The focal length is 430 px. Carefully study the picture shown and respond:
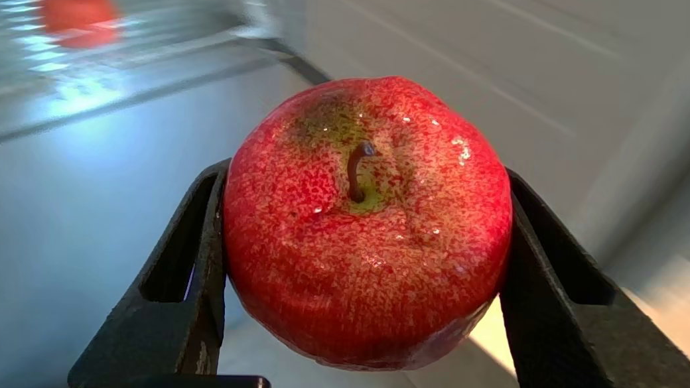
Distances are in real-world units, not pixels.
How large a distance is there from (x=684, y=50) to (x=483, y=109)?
129 mm

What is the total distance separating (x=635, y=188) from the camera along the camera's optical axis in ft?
0.859

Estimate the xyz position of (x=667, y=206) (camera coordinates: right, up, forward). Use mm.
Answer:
(182, -7, 252)

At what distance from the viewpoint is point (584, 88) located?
26.2 centimetres

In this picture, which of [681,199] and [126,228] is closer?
[681,199]

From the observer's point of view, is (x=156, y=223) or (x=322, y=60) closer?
(x=322, y=60)

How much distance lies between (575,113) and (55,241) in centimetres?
70.2

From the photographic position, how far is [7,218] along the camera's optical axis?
0.568 meters

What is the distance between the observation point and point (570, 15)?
9.85 inches

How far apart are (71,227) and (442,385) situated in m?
0.936

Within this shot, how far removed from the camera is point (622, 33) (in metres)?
0.233

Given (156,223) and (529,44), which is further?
(156,223)

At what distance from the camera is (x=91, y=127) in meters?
0.567

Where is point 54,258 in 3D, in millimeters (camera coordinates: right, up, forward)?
(-461, -103, 658)

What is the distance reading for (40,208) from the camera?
591 mm

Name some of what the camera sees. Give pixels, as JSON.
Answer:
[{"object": "red apple", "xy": [365, 219]}, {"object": "clear drawer", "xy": [115, 89]}, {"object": "small red-orange tomato", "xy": [77, 9]}]

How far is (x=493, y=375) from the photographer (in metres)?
1.156

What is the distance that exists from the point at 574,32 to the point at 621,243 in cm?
13.5
